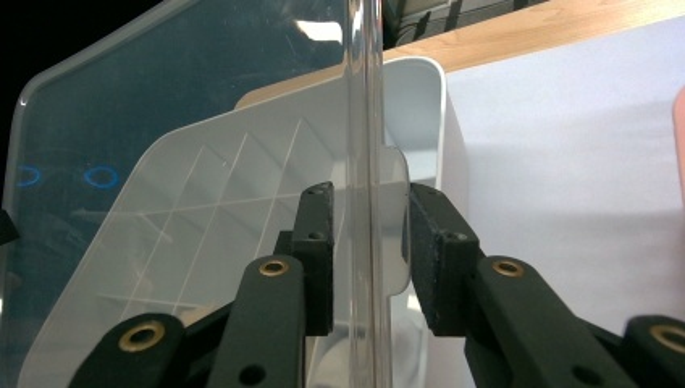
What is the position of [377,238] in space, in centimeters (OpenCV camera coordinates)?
(1.0, 1.2, 9.4)

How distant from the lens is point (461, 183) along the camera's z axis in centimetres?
20.7

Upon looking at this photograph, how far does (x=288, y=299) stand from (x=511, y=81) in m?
0.27

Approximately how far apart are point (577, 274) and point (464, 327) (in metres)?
0.14

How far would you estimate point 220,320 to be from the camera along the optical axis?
6.7cm

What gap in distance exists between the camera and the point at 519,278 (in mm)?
67

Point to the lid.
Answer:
(367, 97)

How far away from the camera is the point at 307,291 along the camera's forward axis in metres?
0.08

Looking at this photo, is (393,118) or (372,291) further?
(393,118)

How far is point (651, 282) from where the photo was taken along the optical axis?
163 millimetres

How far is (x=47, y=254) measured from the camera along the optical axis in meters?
0.26

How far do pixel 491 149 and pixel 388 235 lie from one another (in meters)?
0.18

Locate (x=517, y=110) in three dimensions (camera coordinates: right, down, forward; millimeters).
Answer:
(126, -60, 249)

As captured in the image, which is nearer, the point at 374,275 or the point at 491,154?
the point at 374,275

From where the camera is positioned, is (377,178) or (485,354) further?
(377,178)

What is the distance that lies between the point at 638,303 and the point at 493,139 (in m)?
0.13

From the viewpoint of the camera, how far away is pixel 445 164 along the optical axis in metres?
0.17

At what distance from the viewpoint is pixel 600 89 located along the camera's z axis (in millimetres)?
225
